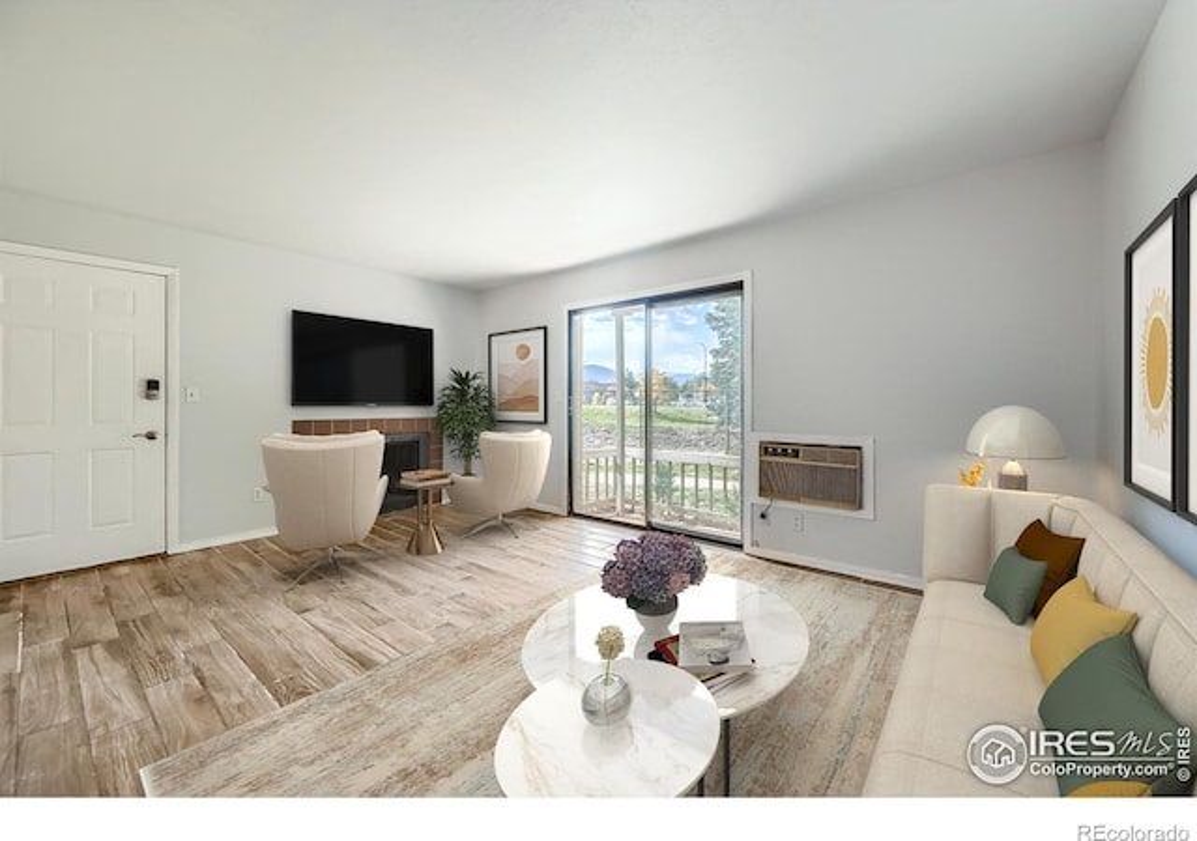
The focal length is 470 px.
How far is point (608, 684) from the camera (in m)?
1.089
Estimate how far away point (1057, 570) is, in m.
1.676
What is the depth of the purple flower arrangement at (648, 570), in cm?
166.6
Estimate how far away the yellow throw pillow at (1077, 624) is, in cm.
126.8
